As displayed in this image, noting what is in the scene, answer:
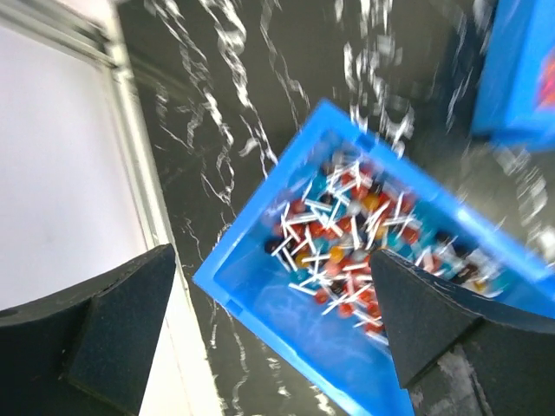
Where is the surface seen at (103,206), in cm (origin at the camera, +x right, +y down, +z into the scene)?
(-18.8, -0.5, 36.0)

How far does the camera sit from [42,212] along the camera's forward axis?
290 millimetres

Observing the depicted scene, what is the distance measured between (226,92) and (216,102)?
0.015 meters

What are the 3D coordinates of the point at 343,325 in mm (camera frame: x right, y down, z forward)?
(62, 110, 323)

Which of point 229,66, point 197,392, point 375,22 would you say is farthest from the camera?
point 197,392

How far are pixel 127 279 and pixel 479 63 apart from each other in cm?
32.3

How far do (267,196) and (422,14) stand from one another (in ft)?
0.730

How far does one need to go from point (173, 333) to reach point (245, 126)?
0.244 metres

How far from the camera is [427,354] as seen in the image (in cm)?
9.8

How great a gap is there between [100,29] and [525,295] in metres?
0.488

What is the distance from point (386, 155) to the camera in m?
0.206

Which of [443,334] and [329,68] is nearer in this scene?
[443,334]

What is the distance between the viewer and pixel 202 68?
0.341 meters

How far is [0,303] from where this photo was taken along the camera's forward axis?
242 mm

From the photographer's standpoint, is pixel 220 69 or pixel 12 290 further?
pixel 220 69

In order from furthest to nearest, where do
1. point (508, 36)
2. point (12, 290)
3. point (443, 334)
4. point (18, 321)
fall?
point (12, 290)
point (508, 36)
point (443, 334)
point (18, 321)

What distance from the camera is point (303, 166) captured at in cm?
24.4

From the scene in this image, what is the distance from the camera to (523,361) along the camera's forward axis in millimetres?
61

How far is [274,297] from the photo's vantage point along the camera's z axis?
312mm

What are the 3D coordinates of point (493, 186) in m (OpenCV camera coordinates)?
(0.189, -0.022, 0.295)

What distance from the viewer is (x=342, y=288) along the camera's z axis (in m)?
0.318
